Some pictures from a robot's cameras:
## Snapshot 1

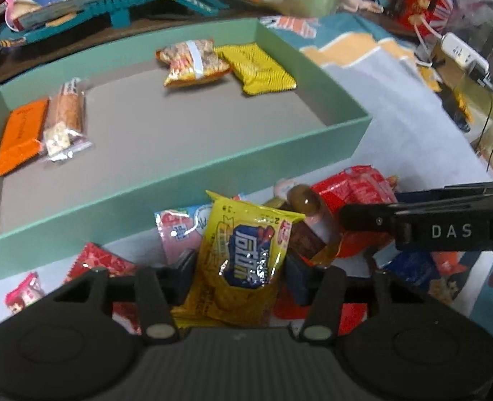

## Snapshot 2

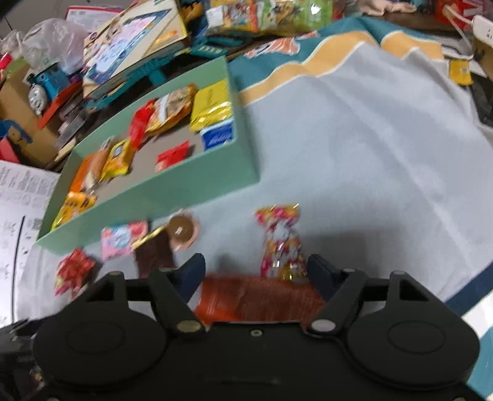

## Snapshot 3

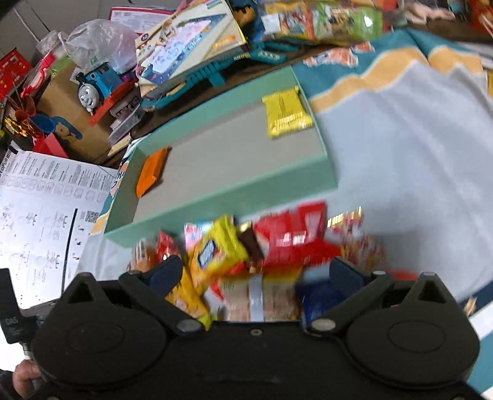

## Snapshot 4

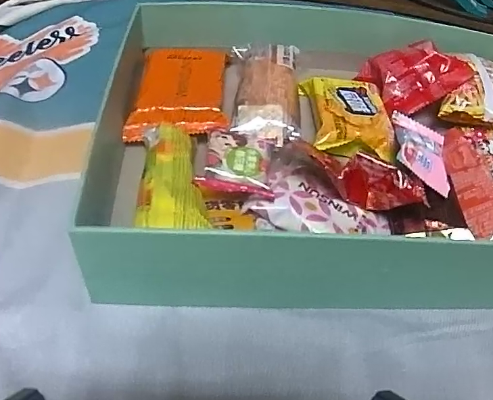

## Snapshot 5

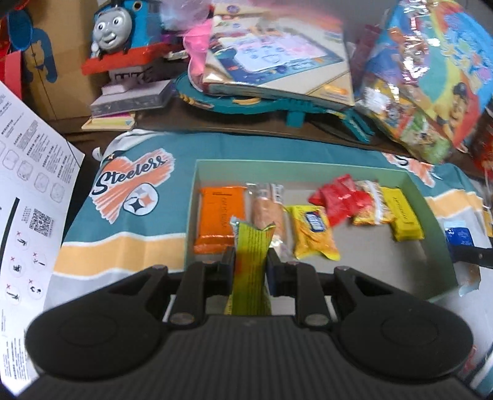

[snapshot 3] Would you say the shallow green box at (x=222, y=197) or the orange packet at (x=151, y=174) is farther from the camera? The orange packet.
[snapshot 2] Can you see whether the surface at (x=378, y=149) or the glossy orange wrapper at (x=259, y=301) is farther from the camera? The surface at (x=378, y=149).
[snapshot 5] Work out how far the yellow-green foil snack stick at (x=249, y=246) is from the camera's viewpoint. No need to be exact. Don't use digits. Fifteen centimetres.
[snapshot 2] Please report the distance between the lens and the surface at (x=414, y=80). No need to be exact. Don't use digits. Twenty-one centimetres.
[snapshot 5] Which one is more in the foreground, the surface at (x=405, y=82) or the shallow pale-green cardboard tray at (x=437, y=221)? The shallow pale-green cardboard tray at (x=437, y=221).
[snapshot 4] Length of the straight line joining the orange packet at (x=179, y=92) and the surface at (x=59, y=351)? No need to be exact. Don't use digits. Nineteen centimetres.
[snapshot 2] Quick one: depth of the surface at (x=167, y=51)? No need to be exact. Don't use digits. Forty-two centimetres.
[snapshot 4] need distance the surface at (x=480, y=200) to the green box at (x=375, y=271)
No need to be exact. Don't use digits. Twelve centimetres.
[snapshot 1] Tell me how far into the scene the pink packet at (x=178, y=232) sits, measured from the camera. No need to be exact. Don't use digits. Twenty centimetres.
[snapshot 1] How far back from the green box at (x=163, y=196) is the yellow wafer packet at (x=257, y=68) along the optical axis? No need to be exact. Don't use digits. Thirteen centimetres.
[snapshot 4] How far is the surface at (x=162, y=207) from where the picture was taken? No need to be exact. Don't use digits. Twenty-four centimetres.
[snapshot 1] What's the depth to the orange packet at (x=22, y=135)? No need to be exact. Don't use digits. Twenty-two centimetres.
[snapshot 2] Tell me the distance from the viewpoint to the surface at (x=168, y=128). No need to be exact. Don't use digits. Thirty-three centimetres.
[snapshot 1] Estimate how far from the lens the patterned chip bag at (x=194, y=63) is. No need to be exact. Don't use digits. Twenty-seven centimetres.
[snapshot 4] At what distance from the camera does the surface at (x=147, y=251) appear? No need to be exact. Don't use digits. Twenty-two centimetres.
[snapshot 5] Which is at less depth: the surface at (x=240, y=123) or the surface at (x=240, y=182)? The surface at (x=240, y=182).
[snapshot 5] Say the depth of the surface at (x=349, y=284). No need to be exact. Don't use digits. Eight centimetres.
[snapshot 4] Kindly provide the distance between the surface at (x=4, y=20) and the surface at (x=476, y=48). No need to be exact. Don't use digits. Forty-seven centimetres.
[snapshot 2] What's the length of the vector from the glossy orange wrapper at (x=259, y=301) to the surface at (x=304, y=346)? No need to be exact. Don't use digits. Eleven centimetres.
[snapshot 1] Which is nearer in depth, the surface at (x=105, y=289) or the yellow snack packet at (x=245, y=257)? The surface at (x=105, y=289).
